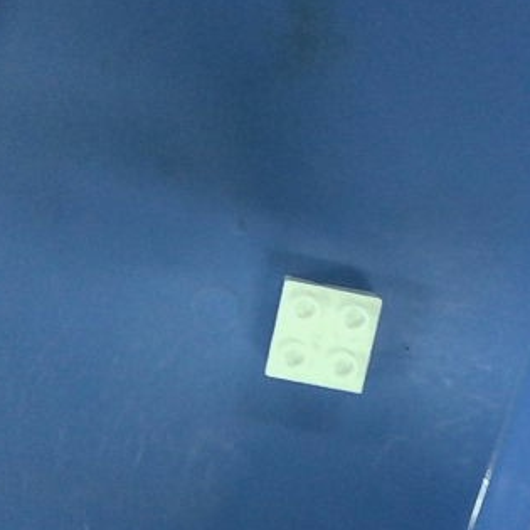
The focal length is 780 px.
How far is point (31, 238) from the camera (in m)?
0.259
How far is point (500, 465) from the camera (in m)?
0.283
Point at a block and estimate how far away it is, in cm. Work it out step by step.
Location: (327, 325)
Opposite edges: (275, 326), (372, 346)
Size in pixels = sqrt((372 - 275)**2 + (346 - 326)**2) = 99 px
True size ~ 3.2 cm
Depth = focal length * true size / size in pixels = 780 * 3.2 / 99 = 25.2 cm
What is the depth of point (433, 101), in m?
0.265
